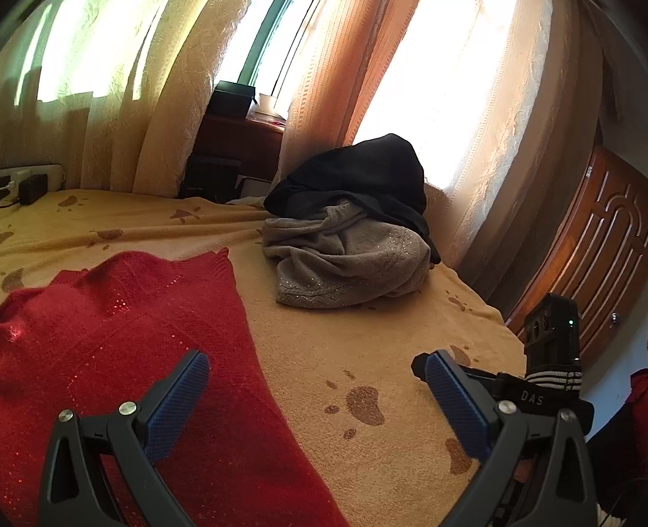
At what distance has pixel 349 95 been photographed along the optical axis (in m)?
0.412

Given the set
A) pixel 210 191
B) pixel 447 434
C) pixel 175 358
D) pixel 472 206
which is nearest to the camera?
pixel 175 358

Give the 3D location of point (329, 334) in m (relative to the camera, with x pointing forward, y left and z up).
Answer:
(0.273, -0.006, -0.076)

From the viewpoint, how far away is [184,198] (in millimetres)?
419

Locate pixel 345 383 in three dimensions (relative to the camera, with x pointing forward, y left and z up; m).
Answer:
(0.223, -0.020, -0.110)

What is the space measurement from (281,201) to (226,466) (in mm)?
365

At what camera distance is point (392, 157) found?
17.64 inches

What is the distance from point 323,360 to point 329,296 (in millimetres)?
85

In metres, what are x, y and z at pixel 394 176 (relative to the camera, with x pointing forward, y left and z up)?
(0.446, -0.128, 0.159)

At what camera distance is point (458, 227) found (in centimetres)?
61.8

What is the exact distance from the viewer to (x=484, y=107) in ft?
1.661

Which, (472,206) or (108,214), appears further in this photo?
(472,206)

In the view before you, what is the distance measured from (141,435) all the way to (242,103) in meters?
0.456

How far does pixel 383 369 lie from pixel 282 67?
0.606 m

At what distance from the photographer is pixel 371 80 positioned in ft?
1.293

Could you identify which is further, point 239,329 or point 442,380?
point 239,329

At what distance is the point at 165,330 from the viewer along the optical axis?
5.16 inches

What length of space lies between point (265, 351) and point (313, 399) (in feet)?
0.202

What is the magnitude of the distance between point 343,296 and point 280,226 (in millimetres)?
122

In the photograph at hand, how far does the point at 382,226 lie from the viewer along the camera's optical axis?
1.222ft

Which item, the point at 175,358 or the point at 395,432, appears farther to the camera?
the point at 395,432

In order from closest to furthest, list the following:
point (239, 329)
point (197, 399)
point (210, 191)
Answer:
point (197, 399) < point (239, 329) < point (210, 191)

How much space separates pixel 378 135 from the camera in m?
0.491
